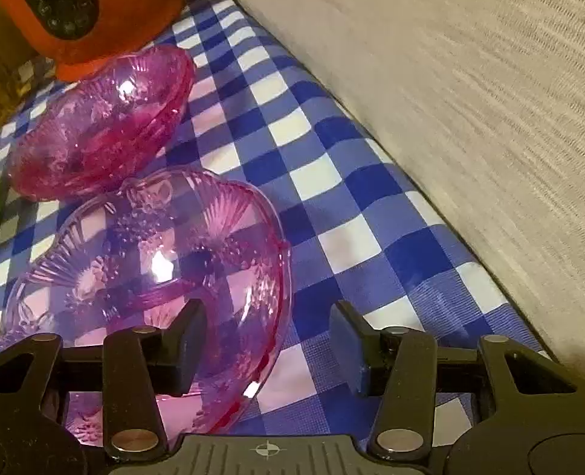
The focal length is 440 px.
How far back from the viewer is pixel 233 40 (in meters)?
0.415

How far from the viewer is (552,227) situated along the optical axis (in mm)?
139

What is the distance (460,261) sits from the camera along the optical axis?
0.688ft

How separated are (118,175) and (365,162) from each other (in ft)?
0.550

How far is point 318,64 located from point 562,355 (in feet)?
0.848

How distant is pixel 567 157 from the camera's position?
11.3 cm

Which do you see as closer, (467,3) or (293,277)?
(467,3)

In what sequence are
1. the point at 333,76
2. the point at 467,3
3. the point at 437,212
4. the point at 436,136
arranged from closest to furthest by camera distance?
the point at 467,3 < the point at 436,136 < the point at 437,212 < the point at 333,76

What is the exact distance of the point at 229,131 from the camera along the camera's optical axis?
0.331 meters

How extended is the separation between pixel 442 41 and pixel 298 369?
0.501 ft

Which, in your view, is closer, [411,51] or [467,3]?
[467,3]

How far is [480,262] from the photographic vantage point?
21.8 cm

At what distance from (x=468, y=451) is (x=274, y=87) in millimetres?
325

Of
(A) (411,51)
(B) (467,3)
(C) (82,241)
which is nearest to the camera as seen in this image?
(B) (467,3)

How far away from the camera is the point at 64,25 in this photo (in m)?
0.423

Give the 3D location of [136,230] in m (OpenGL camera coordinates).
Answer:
(-0.078, 0.003, -0.219)

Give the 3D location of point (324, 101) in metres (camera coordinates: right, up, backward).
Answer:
(0.023, 0.097, -0.314)

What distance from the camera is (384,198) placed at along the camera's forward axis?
0.808 feet

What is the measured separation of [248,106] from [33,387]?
0.304 meters

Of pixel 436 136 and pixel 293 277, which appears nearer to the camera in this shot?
pixel 436 136

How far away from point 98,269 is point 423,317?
0.160 meters

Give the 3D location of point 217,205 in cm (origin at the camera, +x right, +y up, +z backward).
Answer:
(-3.4, 1.4, -20.4)

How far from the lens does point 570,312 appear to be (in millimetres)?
148
